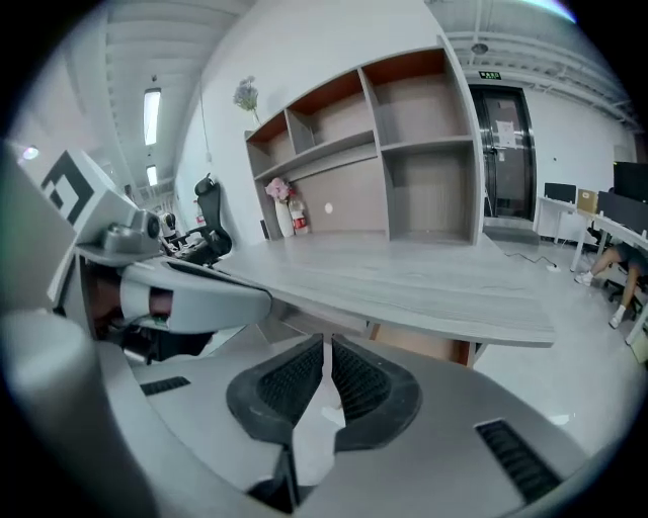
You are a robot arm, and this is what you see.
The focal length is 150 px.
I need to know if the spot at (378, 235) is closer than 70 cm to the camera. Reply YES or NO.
YES
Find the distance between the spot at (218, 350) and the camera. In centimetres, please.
About 67.1 cm from the camera.
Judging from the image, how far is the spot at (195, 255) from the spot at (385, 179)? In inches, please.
About 57.2 in apart.
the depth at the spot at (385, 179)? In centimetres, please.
That's 39.6 cm.
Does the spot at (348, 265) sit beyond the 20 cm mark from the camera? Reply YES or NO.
YES
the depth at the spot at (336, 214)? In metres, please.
Looks like 0.685 m.
